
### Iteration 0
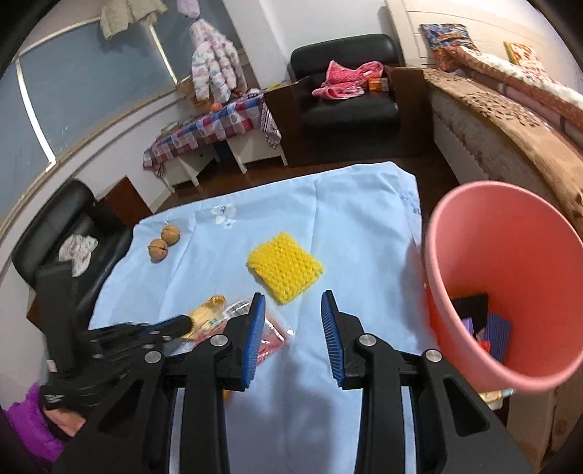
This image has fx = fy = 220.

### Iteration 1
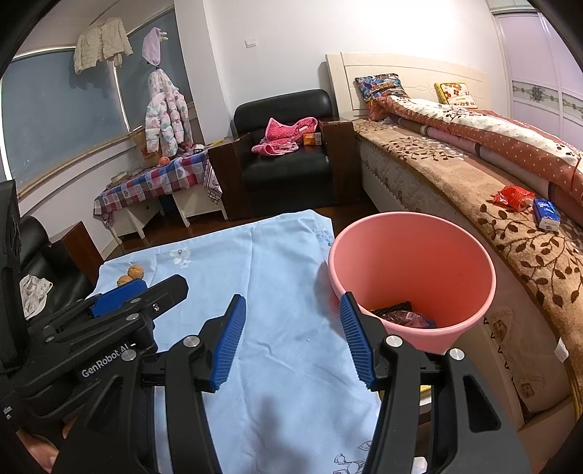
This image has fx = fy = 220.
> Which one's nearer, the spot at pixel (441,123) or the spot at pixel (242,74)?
The spot at pixel (441,123).
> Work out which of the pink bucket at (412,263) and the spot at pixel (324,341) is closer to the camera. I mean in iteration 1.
The spot at pixel (324,341).
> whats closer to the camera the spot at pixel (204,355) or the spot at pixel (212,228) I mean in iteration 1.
The spot at pixel (204,355).
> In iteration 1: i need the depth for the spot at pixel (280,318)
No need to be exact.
Around 0.26 m.
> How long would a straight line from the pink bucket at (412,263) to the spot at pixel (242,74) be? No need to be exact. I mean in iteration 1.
Around 1.97 m.
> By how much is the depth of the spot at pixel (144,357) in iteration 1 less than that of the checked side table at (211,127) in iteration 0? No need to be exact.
1.25 m.
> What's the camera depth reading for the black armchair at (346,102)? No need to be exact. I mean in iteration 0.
Around 1.06 m.
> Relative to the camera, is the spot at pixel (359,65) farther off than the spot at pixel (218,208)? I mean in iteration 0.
Yes.
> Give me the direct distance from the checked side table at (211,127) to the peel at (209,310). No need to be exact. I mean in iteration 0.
Around 1.46 m.
